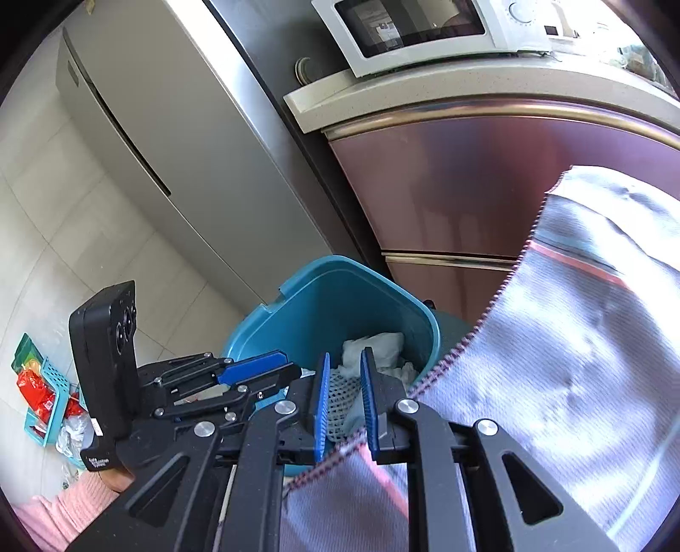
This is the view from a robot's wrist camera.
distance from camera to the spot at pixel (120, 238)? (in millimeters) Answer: roughly 850mm
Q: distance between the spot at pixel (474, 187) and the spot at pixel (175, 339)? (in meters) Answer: roughly 1.387m
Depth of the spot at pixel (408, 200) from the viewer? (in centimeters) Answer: roughly 47.1cm
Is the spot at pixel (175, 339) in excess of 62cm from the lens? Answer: yep
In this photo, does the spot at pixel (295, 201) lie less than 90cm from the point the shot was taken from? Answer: yep
